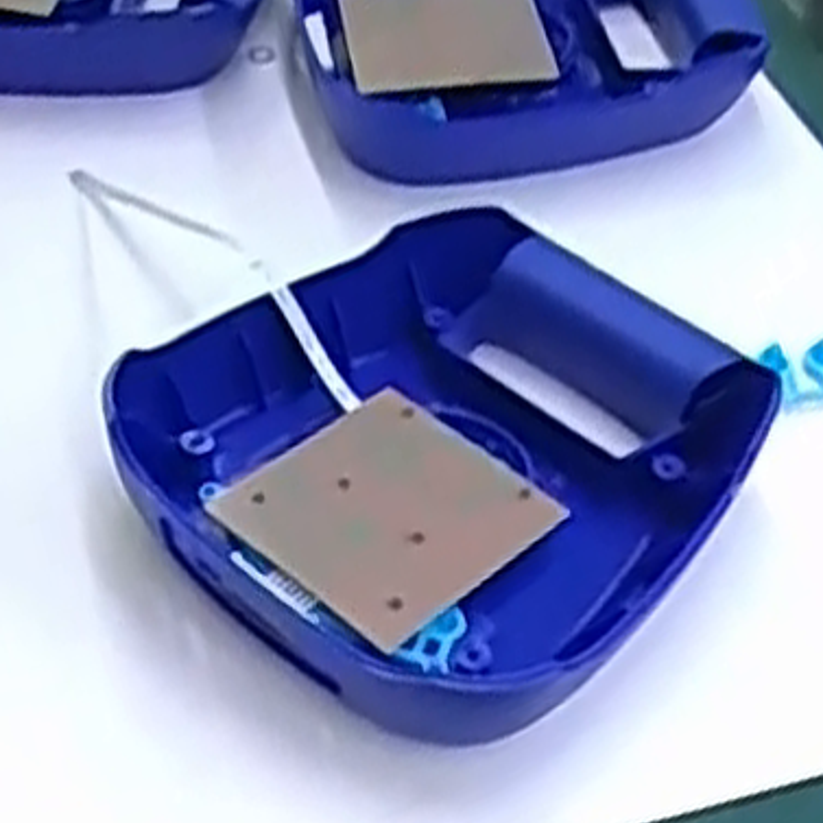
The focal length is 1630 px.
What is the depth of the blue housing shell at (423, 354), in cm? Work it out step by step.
Edge pixels: (122, 357), (571, 696)
Real span ≈ 17.6 cm
Apparent span = sqrt((571 - 122)^2 + (696 - 357)^2) = 563 px
Distance from the camera = focal length * real span / apparent span = 1630 * 17.6 / 563 = 51.0 cm
